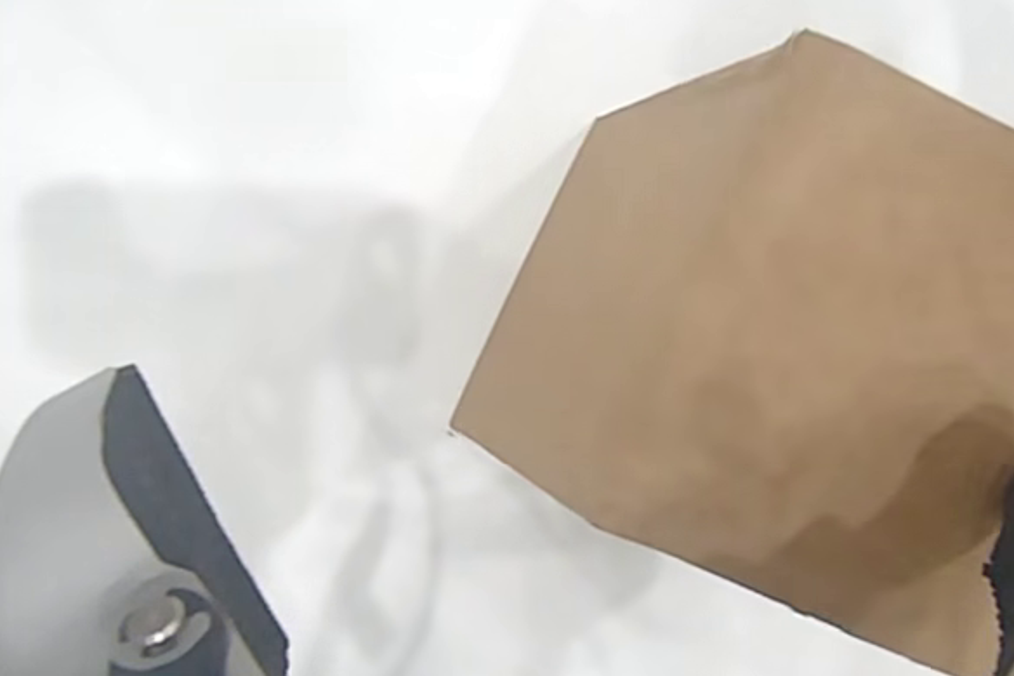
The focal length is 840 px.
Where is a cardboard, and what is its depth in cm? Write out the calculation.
Position in the image: (808, 301)
Edge pixels: (715, 571), (953, 101)
Apparent span = sqrt((953 - 715)**2 + (571 - 101)**2) = 527 px
Physical span ~ 7.6 cm
Depth = focal length * physical span / apparent span = 840 * 7.6 / 527 = 12.1 cm
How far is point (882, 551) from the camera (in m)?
0.12
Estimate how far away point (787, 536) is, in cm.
12.1
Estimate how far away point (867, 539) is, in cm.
12.3
